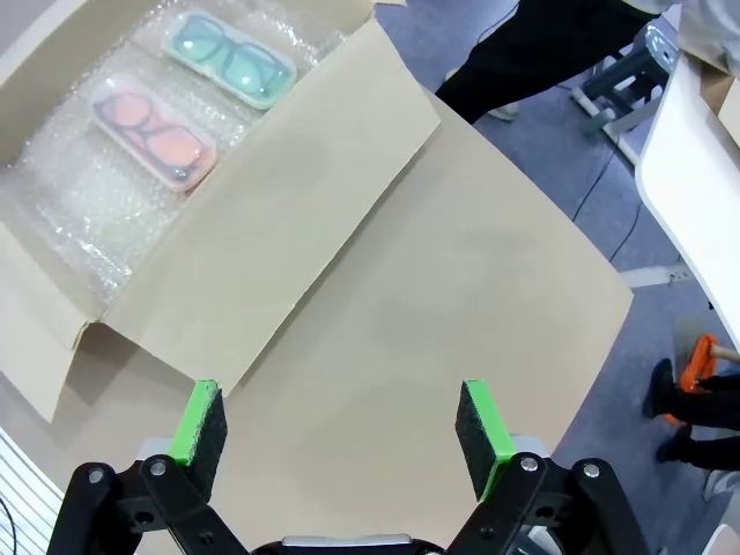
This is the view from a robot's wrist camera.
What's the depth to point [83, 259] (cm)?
33.0 cm
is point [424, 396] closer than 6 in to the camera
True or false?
false
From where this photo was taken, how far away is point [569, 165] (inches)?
60.7 in
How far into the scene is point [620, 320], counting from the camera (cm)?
47.3 cm
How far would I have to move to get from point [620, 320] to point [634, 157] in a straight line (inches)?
61.6 in
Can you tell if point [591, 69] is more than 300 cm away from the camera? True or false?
false
